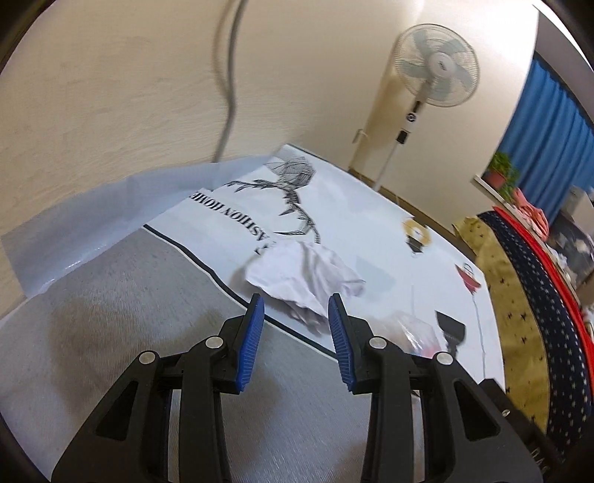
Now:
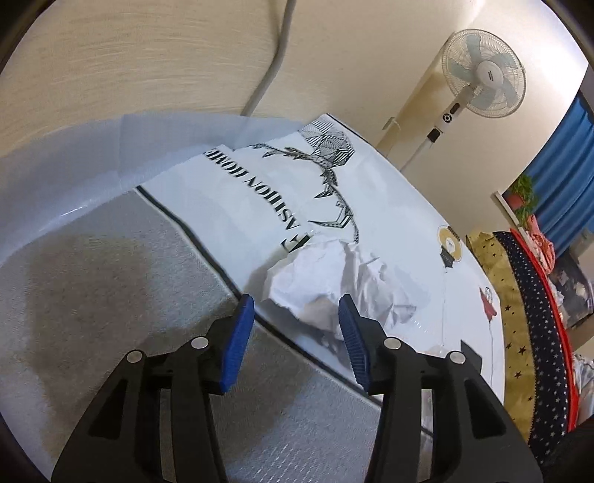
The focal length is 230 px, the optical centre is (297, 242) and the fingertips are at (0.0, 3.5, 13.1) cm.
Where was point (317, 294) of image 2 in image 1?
[281, 278]
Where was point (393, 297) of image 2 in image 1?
[343, 275]
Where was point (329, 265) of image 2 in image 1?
[290, 258]
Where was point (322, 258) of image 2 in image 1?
[284, 254]
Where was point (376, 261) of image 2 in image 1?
[327, 251]
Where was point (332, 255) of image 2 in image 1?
[292, 251]
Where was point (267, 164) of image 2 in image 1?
[239, 196]
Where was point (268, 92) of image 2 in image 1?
[231, 139]
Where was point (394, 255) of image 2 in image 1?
[356, 249]
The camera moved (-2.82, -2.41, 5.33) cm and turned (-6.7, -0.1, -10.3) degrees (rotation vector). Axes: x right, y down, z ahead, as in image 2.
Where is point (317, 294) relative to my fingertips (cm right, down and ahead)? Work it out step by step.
Same point in image 1: (281, 278)
Lens distortion: small
With the camera's turn undone = (281, 278) rotated by (6.7, 0.1, 10.3) degrees = (278, 248)
Disparity in y = 248 - 294 = -46 px
Pixels from centre = 248 - 242 = 6 px
Depth = (focal length * move down - pixels from centre * move ahead) / disparity = (230 * (-2.41) - 6 * 5.33) / (-46) = (-554.3 - 31.98) / (-46) = -586.28 / (-46) = 12.7 cm
Right of the camera = (x - centre x) * depth / focal length = (317 - 297) * 12.7 / 230 = 1.1 cm
Down from the camera = (y - centre y) * depth / focal length = (294 - 242) * 12.7 / 230 = 2.9 cm
From the fingertips = (right, down, depth) - fingertips = (1.1, 2.9, 12.7) - (0.0, 3.5, 13.1) = (1.1, -0.6, -0.4) cm
Between the fingers? yes
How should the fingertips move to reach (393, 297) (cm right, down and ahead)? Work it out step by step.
Same point in image 1: (343, 275)
Lens distortion: too large to triangulate
Estimated depth ~ 13.8 cm
Right of the camera ~ 6.3 cm
Down from the camera ~ 3.6 cm
From the fingertips = (right, down, depth) - fingertips = (6.3, 3.6, 13.8) - (0.0, 3.5, 13.1) = (6.3, 0.1, 0.7) cm
Between the fingers? no
